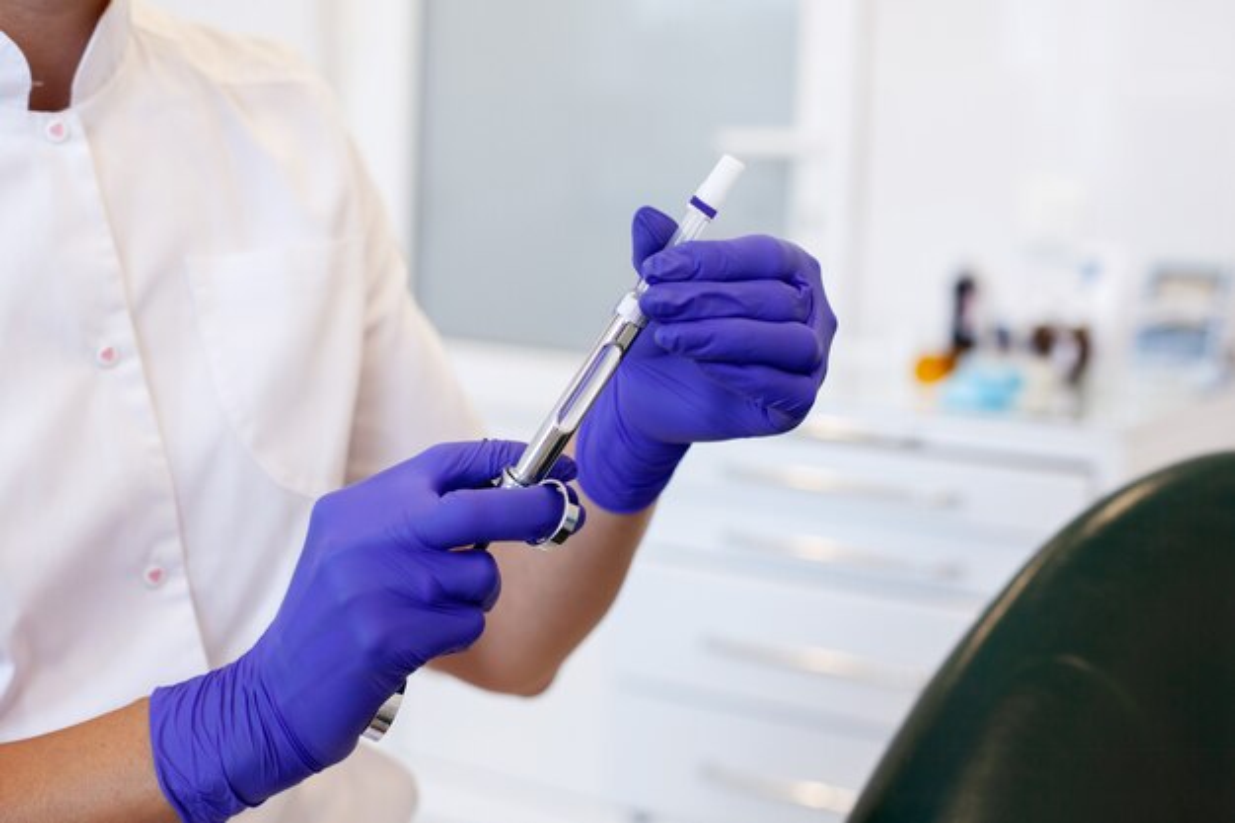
Input: What's the distance to the chest pocket from the camera position? I need it in m.
Output: Roughly 1.107m
